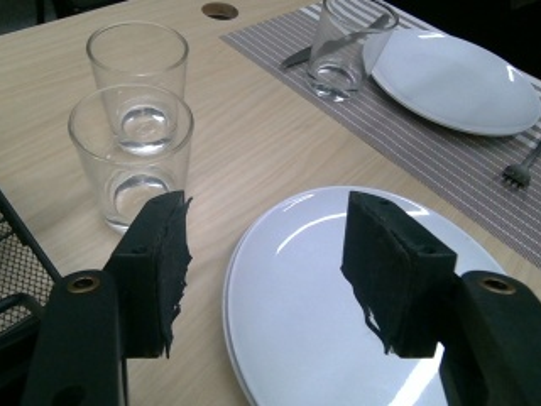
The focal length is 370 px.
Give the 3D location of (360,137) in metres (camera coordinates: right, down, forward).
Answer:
(0.089, -0.065, 0.377)

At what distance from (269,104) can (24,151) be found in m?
0.234

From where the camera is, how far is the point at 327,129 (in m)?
0.377

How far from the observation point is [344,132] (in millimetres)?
378

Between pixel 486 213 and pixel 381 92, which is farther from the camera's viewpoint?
pixel 381 92

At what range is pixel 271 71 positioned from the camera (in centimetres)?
42.0

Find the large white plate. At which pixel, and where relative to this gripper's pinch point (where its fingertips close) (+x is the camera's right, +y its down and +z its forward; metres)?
(301, 322), offset (0.021, 0.071, 0.130)

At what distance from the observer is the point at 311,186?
325 mm

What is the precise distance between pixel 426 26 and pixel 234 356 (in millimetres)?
554

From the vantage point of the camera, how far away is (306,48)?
456 mm

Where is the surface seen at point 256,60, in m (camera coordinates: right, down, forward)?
(-0.018, -0.168, 0.430)

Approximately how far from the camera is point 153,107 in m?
0.246

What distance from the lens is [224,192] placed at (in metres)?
0.303

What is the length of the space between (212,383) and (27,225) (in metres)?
0.171

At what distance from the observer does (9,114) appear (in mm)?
310

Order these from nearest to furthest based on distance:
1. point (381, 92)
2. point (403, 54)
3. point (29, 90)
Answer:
1. point (29, 90)
2. point (381, 92)
3. point (403, 54)

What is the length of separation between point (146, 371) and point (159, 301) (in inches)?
6.58

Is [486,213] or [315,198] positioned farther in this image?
[486,213]
